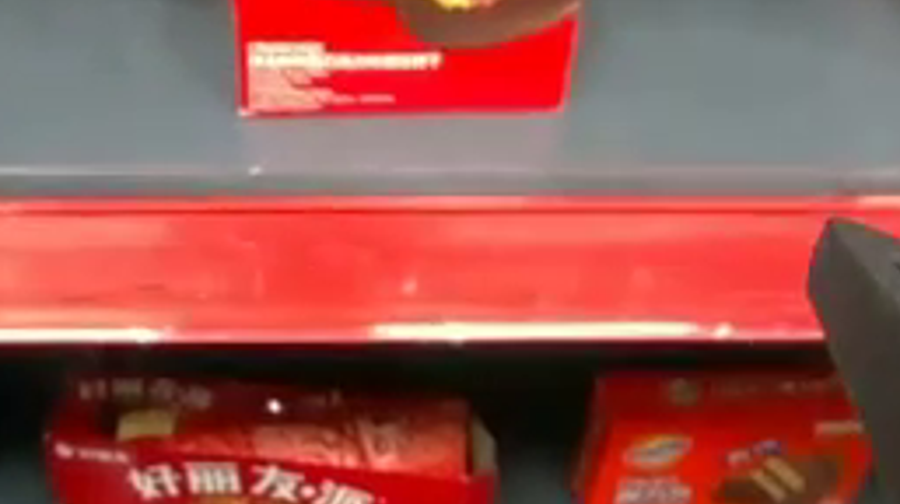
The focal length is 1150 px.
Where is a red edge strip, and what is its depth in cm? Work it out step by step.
Location: (271, 267)
Edges: (675, 200), (676, 337)
Span in pixels = sqrt((676 - 675)**2 + (337 - 200)**2) = 137 px
True span ~ 3.9 cm
Depth = focal length * true span / span in pixels = 1150 * 3.9 / 137 = 32.7 cm
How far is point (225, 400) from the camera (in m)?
0.658
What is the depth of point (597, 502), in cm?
71.3
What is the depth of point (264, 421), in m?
0.646
